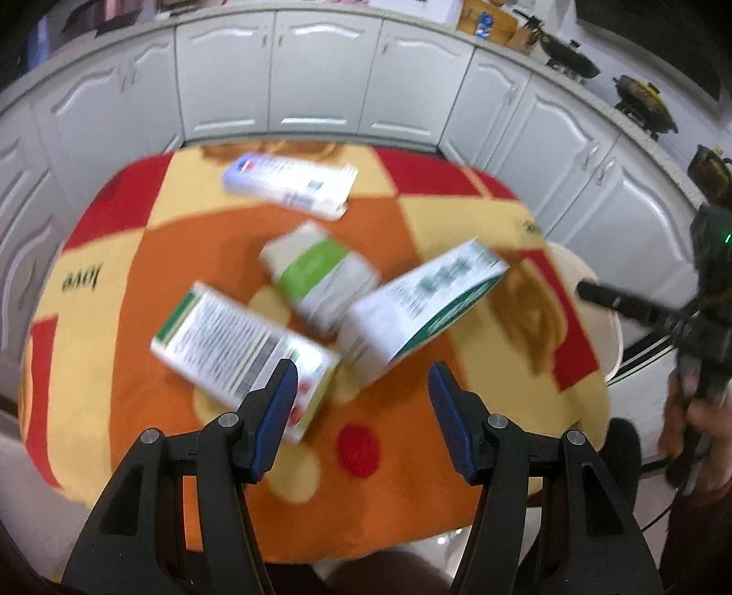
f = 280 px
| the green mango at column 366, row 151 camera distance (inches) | Not in the image. |
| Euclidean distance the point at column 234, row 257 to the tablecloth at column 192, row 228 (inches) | 2.3 |
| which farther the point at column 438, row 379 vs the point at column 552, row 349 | point at column 552, row 349 |
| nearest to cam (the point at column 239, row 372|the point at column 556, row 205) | point at column 239, row 372 |
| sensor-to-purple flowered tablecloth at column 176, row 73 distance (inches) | Not in the image. |
